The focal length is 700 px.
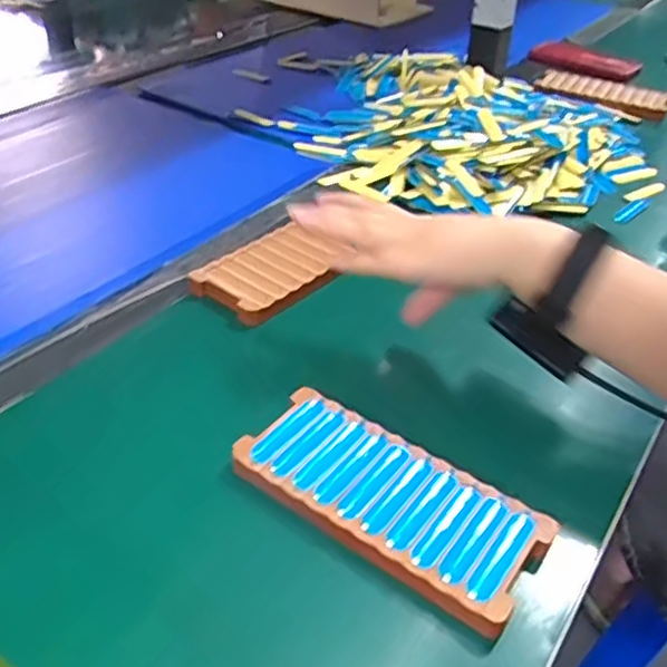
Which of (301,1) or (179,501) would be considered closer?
(179,501)

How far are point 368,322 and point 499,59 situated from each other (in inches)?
21.25

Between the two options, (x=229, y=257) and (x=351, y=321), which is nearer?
(x=351, y=321)

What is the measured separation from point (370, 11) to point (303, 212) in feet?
3.153

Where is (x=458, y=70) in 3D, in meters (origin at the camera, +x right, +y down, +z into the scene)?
(0.158, -0.332, 0.882)

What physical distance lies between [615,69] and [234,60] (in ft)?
1.818

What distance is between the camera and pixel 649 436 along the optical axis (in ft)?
1.510

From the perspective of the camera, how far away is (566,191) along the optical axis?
0.722m

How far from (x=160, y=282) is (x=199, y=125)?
13.90 inches

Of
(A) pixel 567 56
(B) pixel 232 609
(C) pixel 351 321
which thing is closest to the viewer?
(B) pixel 232 609

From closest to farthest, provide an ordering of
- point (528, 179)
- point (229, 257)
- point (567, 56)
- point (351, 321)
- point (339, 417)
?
point (339, 417), point (351, 321), point (229, 257), point (528, 179), point (567, 56)

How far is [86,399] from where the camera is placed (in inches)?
17.97

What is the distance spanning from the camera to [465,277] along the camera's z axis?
0.441 metres

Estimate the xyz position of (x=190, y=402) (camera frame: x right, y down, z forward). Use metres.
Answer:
(-0.095, 0.046, 0.464)

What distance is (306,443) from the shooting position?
423 mm

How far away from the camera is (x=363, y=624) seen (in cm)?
35.1

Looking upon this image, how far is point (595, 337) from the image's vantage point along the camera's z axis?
427 mm

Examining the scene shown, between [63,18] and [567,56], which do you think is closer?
[567,56]

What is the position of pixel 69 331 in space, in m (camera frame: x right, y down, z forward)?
(-0.196, -0.001, 0.519)

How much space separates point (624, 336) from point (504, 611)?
0.590 ft

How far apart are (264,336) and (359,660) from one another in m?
0.255

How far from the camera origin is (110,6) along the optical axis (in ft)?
4.754

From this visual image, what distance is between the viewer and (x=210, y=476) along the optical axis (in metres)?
0.417
